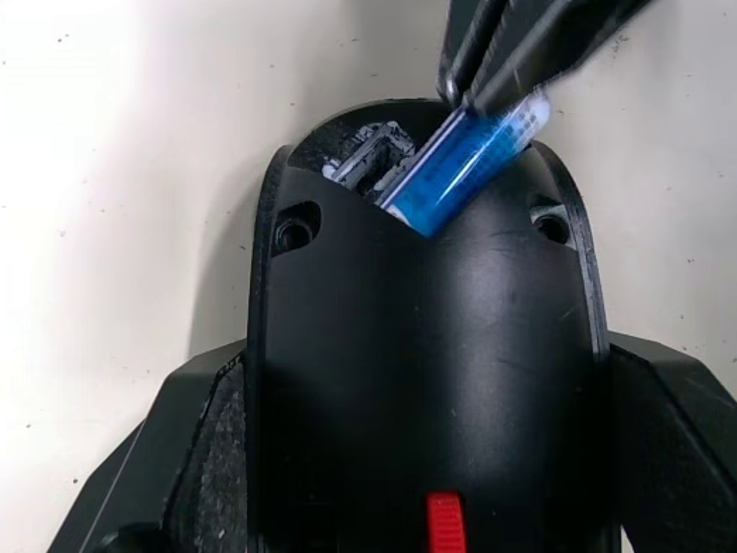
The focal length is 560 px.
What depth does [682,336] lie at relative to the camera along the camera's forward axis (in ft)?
0.35

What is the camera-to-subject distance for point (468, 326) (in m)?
0.08

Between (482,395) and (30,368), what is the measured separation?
3.53 inches

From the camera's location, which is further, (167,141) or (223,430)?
(167,141)

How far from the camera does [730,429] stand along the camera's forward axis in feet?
0.20

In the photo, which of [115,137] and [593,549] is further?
[115,137]

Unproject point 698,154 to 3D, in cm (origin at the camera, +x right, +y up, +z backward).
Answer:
(7.2, 2.7, -12.1)

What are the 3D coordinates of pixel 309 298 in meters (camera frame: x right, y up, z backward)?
(-0.009, -0.003, -0.085)

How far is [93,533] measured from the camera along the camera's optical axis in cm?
5.4

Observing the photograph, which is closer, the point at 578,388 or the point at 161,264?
the point at 578,388

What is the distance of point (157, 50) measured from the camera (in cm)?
13.4

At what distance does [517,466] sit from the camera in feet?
0.25

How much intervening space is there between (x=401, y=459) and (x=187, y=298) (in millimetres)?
59

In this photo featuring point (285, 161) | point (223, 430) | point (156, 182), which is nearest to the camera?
point (223, 430)

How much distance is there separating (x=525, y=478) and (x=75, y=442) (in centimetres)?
8.3

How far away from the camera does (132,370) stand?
4.29 inches

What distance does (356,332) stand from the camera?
0.271ft

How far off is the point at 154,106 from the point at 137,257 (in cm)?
3.8

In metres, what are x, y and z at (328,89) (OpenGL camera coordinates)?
(-0.009, 0.043, -0.130)

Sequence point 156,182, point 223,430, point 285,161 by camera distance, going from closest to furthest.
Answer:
point 223,430, point 285,161, point 156,182

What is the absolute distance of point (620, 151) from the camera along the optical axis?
122 mm

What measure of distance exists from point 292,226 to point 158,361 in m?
0.04
